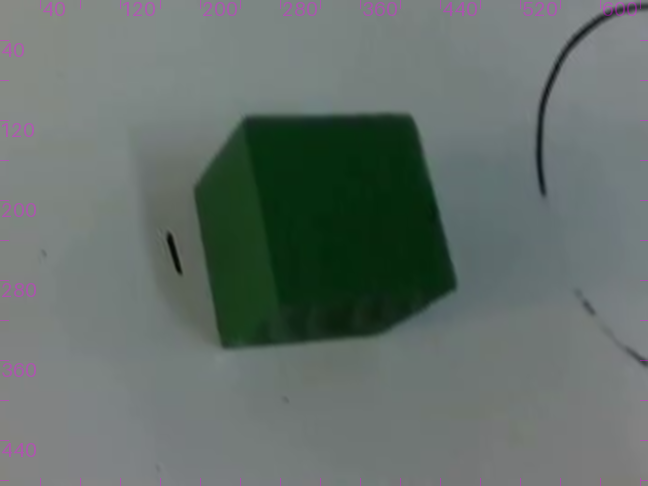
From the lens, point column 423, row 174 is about 29.2 cm away.
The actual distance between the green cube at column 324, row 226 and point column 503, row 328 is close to 9.4 cm.
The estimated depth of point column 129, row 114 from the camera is 32.8 cm.
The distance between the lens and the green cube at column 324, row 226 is 27.6 cm.
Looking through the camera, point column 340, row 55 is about 36.3 cm away.
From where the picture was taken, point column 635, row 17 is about 41.7 cm away.
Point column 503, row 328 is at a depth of 34.5 cm.
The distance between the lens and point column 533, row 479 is 32.9 cm.
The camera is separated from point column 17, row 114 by 31.5 cm.
